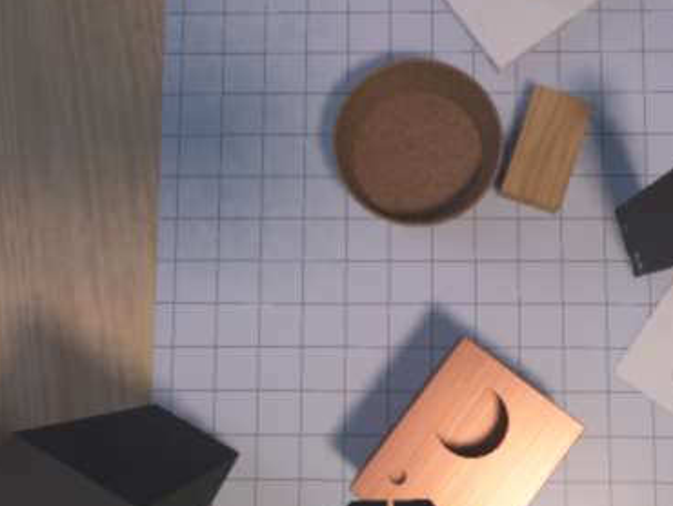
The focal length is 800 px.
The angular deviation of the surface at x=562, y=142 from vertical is 90°.
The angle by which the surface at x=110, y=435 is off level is 90°.
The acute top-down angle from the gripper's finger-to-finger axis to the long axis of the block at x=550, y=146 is 70°.
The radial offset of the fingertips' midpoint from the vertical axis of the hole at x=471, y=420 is 1.0 inches.
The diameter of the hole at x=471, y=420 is 1.1 inches.
